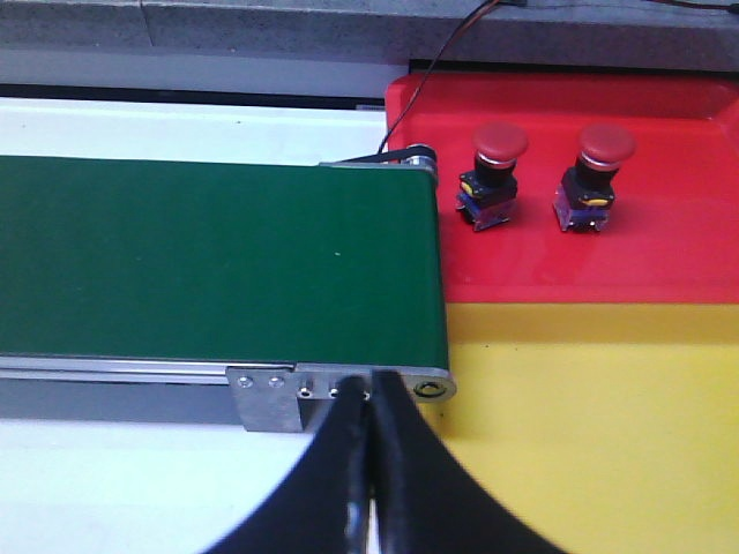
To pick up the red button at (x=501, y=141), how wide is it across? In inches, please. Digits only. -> 1.4
